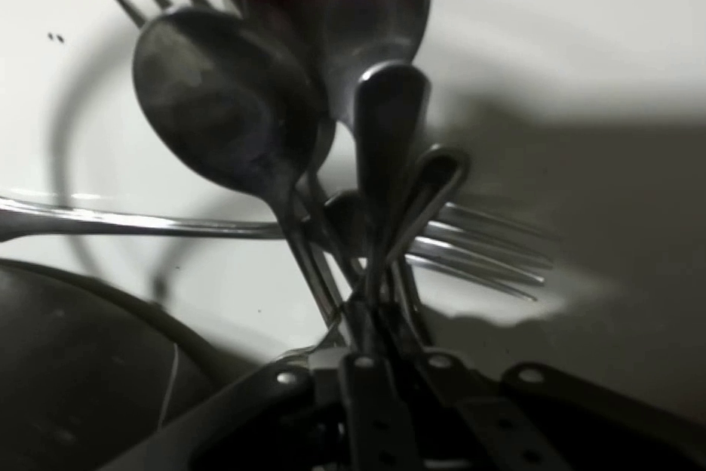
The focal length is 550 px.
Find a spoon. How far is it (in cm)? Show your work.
Position in the image: (231, 103)
Edges: (224, 186), (320, 97)
Size in the image = sqrt((320 - 224)^2 + (186 - 97)^2) = 131 px
Actual size ≈ 3.4 cm
Depth = focal length * actual size / size in the image = 550 * 3.4 / 131 = 14.3 cm
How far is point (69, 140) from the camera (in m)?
0.152
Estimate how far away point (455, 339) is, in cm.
18.9
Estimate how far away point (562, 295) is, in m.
0.174
